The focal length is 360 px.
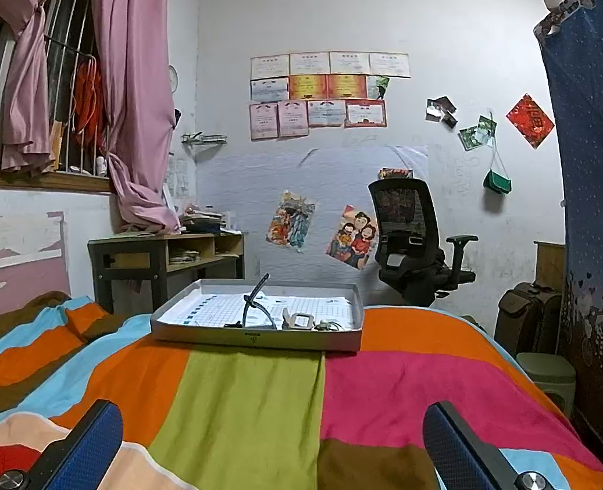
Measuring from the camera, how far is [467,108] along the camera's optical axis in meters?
2.260

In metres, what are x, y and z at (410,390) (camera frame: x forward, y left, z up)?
(0.447, -0.154, -0.194)

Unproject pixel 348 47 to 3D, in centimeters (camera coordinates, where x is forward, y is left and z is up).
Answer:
(236.7, -37.4, 149.1)

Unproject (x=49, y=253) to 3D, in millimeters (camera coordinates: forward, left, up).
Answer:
(1122, 959, 2)

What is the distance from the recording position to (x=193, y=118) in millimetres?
2515

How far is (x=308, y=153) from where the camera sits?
2.445 m

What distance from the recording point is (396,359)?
0.499m

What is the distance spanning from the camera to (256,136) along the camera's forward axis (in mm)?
2487

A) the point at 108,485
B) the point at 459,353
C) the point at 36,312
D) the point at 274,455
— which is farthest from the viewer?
the point at 36,312

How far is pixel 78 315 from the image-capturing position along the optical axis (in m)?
0.997

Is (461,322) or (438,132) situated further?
(438,132)

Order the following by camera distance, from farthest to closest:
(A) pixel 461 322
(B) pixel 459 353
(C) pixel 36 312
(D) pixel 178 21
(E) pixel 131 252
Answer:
(D) pixel 178 21
(E) pixel 131 252
(C) pixel 36 312
(A) pixel 461 322
(B) pixel 459 353

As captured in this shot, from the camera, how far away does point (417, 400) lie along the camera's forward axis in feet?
1.426

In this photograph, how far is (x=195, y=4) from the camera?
2464mm

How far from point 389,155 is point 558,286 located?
1.418 m

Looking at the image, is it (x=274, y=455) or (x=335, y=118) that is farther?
(x=335, y=118)

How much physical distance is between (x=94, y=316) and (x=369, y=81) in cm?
227.2

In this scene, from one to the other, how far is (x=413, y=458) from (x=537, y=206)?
8.275 ft

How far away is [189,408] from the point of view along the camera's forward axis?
1.338 ft

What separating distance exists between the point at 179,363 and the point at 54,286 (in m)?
1.001

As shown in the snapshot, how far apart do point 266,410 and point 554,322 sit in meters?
1.325

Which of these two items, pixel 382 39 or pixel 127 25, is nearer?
pixel 127 25

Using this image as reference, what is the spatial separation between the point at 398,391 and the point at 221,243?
176.4 centimetres
